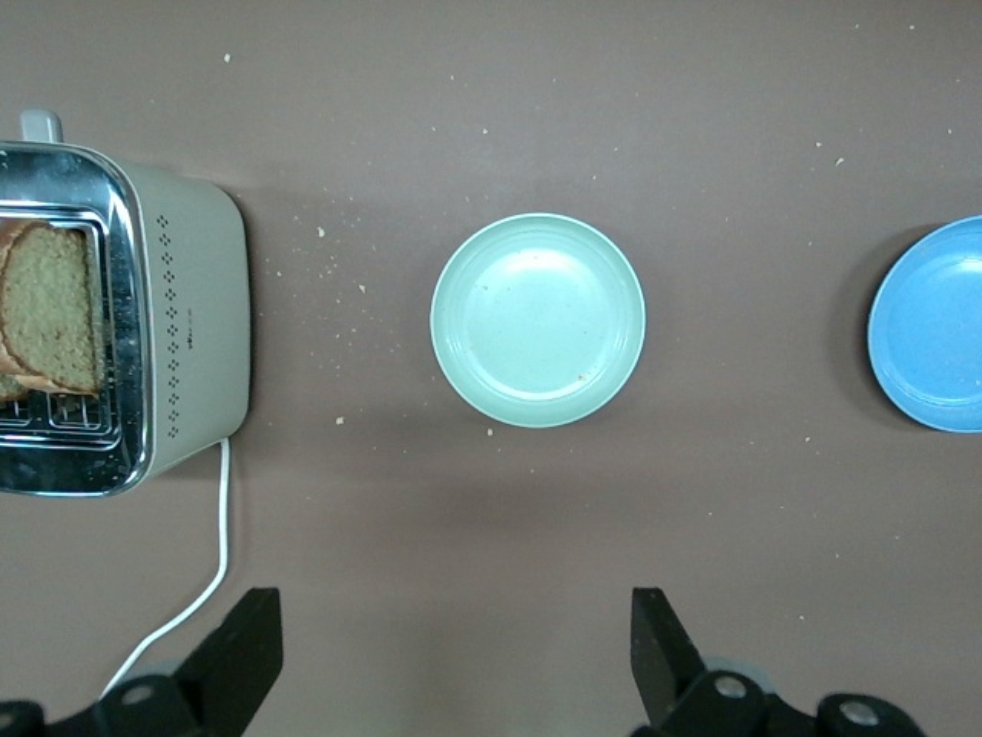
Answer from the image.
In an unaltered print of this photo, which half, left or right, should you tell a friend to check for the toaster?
left
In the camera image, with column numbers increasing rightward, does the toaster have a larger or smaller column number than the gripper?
smaller
